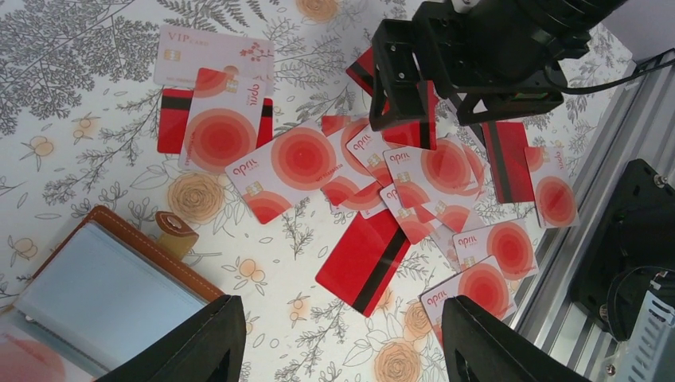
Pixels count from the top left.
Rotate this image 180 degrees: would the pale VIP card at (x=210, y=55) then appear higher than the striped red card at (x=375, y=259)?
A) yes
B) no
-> B
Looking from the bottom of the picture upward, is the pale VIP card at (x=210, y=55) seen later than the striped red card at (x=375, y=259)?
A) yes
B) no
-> A
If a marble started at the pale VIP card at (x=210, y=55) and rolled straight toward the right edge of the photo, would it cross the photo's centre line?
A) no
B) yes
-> B
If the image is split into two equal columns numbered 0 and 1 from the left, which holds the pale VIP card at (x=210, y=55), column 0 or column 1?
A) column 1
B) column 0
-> B
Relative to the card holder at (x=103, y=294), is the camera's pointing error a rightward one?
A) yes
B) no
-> A
